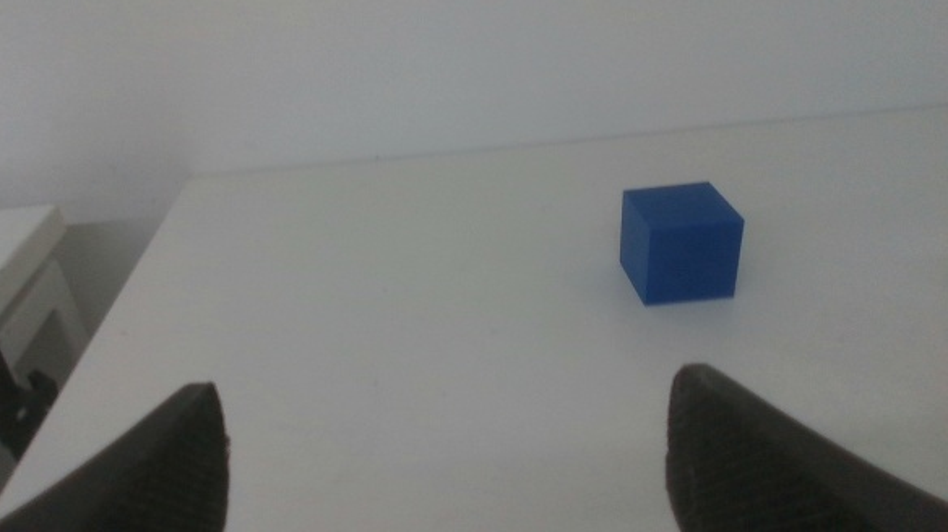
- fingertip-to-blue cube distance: 29.2 centimeters
